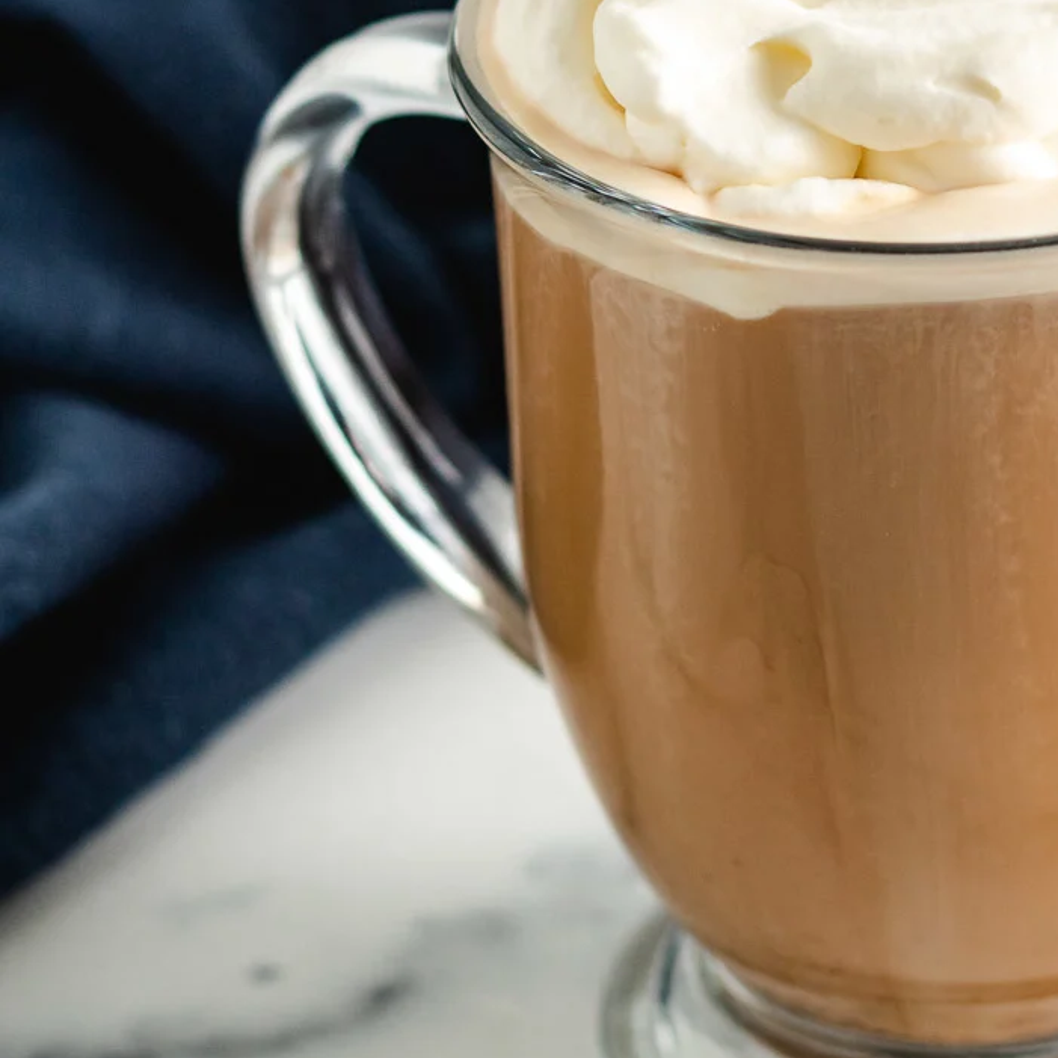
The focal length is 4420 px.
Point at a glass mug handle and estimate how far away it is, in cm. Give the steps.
Position in the image: (359, 329)
Edge pixels: (310, 64), (533, 667)
Size in the image = sqrt((533 - 310)^2 + (667 - 64)^2) = 643 px
Physical size ≈ 6.7 cm
Distance = focal length * physical size / size in the image = 4420 * 6.7 / 643 = 46.1 cm
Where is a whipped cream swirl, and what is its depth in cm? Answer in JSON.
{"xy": [945, 2], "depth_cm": 39.9}
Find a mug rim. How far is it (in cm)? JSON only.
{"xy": [773, 237], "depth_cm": 38.1}
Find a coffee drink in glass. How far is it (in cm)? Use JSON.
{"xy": [921, 470], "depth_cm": 39.5}
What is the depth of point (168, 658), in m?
0.502
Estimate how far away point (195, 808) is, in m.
0.507
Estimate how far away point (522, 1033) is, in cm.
46.7
